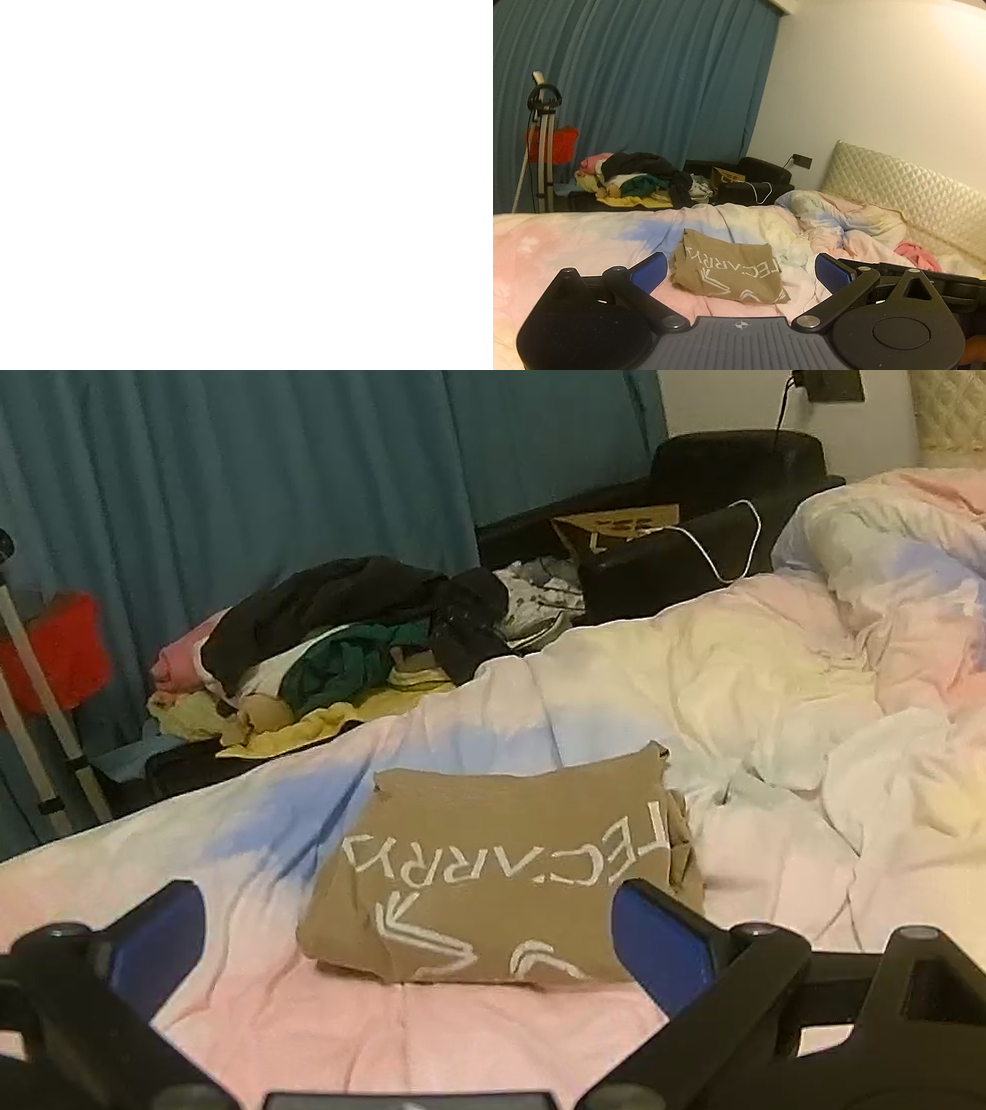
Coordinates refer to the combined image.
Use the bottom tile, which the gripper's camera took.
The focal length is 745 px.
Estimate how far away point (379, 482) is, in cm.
178.6
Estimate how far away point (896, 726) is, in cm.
50.0
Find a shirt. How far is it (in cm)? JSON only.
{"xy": [498, 883], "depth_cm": 46.9}
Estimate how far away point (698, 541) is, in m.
1.287
